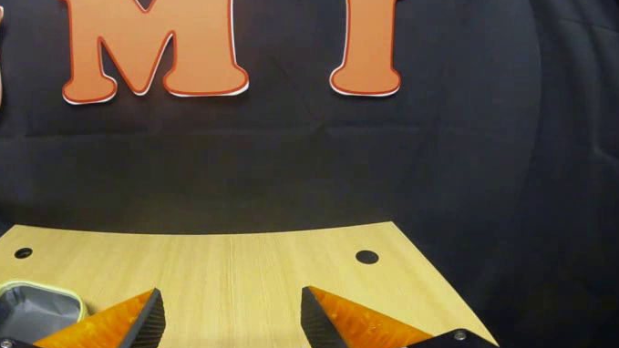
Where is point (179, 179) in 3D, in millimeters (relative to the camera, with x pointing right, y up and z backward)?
(-259, -15, -544)

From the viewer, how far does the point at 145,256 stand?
539mm

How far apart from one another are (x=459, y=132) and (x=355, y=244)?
398 millimetres

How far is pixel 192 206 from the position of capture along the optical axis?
587mm

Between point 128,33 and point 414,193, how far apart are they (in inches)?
29.01

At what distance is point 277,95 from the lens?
0.504 meters

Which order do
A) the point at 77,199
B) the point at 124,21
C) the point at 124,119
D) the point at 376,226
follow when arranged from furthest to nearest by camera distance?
the point at 376,226, the point at 77,199, the point at 124,119, the point at 124,21

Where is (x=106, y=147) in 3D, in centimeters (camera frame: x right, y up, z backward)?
(-38.7, 5.9, -46.3)

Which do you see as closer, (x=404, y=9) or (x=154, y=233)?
(x=404, y=9)

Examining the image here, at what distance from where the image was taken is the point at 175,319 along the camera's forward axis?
1.302 feet

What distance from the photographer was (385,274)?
1.845 ft

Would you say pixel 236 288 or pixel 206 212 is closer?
pixel 236 288

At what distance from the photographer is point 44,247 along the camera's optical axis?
47.5 cm

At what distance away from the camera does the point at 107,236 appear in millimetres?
579

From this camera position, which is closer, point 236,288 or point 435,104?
point 236,288

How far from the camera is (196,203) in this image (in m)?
0.585

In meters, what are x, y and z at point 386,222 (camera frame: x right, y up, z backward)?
(0.212, -0.143, -0.752)

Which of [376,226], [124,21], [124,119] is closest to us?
[124,21]

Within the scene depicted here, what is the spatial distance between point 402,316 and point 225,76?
57.3 cm

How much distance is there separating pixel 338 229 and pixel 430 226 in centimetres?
29.7

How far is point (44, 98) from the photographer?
36.8 cm

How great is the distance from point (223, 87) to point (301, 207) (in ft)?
1.114

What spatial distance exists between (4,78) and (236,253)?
26.55 inches
